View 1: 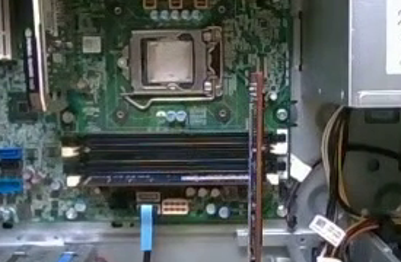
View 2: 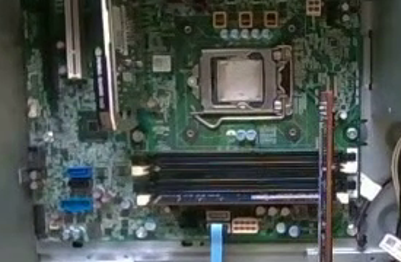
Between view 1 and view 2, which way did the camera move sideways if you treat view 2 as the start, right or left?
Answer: Right
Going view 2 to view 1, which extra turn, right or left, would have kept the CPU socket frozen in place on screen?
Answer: Left
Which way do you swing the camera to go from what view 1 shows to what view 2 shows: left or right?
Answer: Left
